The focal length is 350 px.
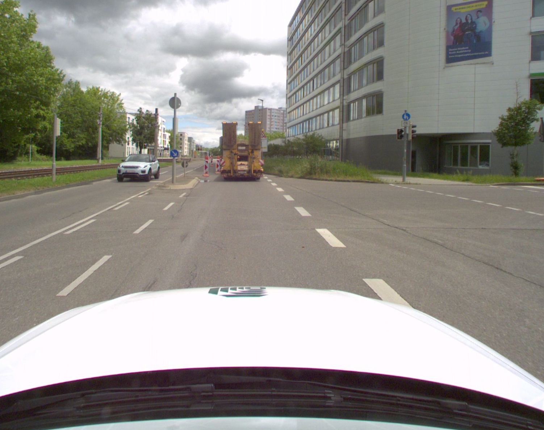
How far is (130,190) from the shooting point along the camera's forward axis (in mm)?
14927

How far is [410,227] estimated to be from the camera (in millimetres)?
8009

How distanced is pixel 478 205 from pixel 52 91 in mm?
35548

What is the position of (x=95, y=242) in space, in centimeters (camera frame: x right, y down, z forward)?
(-314, 48, 608)

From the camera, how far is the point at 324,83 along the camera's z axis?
1994 inches

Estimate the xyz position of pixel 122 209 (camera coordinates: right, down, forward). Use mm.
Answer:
(-4282, -155, 9718)

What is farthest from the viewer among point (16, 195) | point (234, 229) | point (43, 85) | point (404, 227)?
point (43, 85)

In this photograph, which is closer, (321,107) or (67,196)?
(67,196)

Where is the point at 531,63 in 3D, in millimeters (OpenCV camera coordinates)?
(19452, -11396, 27440)

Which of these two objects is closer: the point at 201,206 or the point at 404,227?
the point at 404,227

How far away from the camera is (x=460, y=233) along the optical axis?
24.7 ft

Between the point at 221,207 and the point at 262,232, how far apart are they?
362cm

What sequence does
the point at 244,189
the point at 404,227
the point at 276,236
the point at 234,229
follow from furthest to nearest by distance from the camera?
the point at 244,189
the point at 404,227
the point at 234,229
the point at 276,236

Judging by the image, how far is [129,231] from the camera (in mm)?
6972

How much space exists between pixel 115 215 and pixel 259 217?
3692 millimetres

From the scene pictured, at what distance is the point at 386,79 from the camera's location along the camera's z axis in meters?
33.4

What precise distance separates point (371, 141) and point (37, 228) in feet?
110

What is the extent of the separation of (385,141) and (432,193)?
21319mm

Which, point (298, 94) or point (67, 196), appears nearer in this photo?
point (67, 196)

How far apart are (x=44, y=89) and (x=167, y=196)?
2716 centimetres

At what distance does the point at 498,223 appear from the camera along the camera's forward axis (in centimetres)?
871

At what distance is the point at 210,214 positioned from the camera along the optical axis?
9171 millimetres

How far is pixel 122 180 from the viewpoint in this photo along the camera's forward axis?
2013cm
